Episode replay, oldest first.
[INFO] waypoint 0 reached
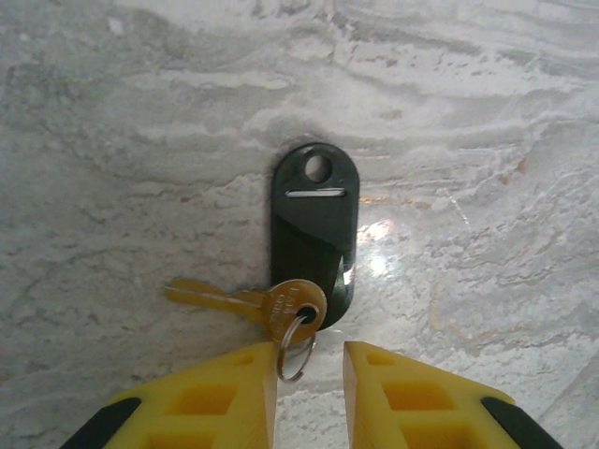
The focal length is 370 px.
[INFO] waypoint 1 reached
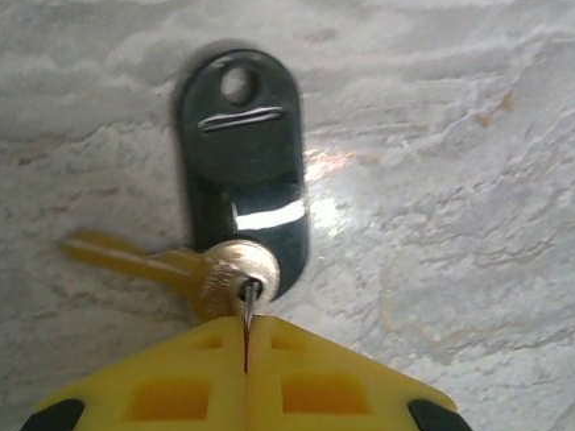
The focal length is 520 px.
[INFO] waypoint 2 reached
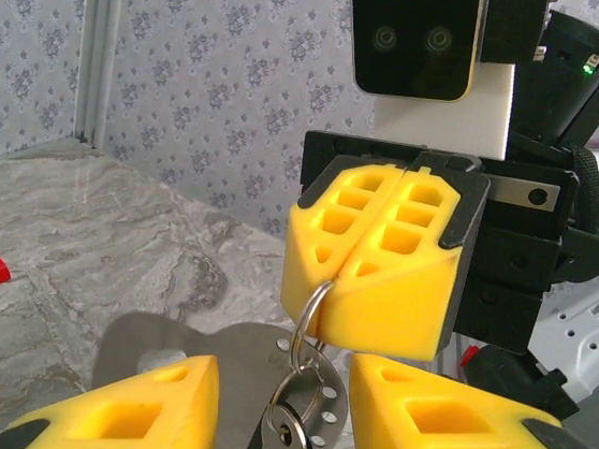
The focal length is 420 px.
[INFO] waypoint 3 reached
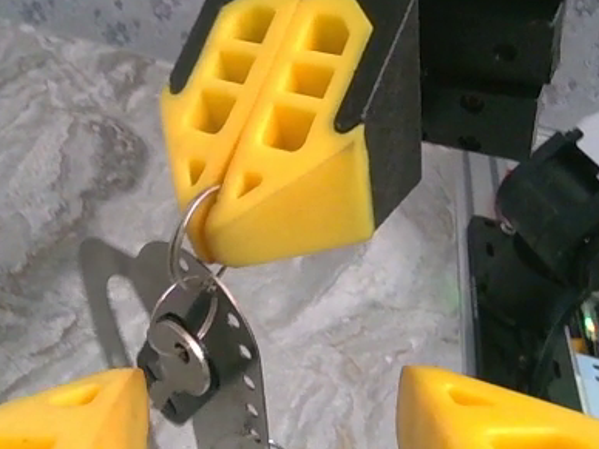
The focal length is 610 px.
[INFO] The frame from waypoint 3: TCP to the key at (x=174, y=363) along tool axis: 2.9cm
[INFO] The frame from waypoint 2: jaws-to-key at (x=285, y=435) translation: right: 0.1cm, down: 2.2cm, forward: 0.3cm
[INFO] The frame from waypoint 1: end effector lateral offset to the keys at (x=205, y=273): left: 0.7cm
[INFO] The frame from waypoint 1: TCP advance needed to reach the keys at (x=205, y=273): 0.5cm
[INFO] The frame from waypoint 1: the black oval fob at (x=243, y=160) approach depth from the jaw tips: 1.3cm
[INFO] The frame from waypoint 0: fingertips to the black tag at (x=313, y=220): right: 0.1cm, up: 3.4cm, forward: 1.3cm
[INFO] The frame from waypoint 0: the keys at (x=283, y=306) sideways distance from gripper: left: 0.7cm
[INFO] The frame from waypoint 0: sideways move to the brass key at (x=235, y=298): left: 1.8cm
